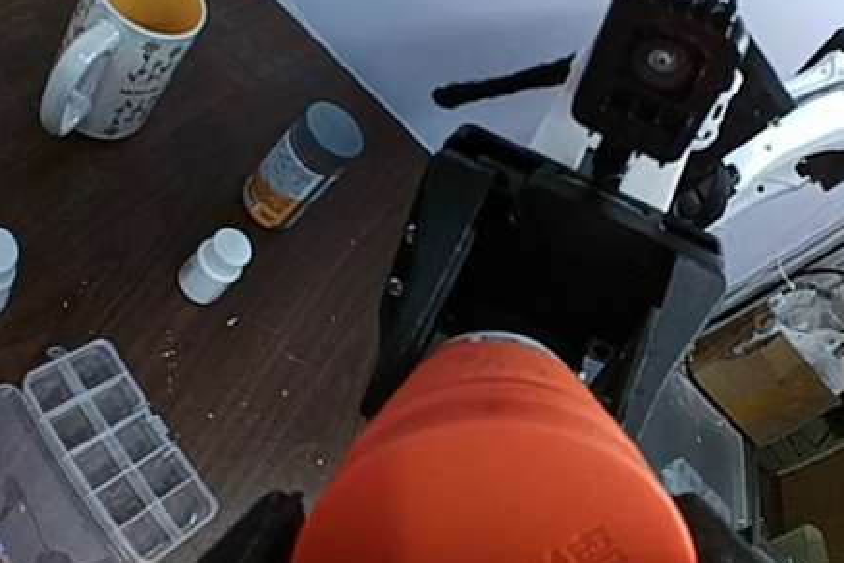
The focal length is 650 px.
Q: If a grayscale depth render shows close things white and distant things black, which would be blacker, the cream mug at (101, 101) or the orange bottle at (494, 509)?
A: the cream mug
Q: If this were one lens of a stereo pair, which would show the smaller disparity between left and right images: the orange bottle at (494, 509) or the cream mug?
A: the cream mug
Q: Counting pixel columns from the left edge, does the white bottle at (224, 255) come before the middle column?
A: yes
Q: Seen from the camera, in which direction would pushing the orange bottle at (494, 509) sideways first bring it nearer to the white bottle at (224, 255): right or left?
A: left
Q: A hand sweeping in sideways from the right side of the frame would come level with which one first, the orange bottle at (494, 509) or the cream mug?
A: the orange bottle
